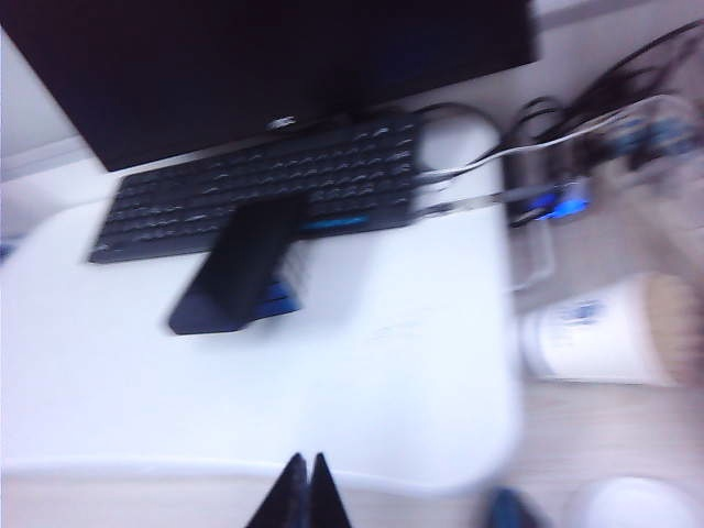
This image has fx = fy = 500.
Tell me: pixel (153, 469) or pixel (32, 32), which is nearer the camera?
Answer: Pixel (153, 469).
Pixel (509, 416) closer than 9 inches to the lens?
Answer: No.
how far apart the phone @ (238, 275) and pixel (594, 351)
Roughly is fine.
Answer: 10 inches.
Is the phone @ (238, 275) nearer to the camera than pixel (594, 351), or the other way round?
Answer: Pixel (594, 351).
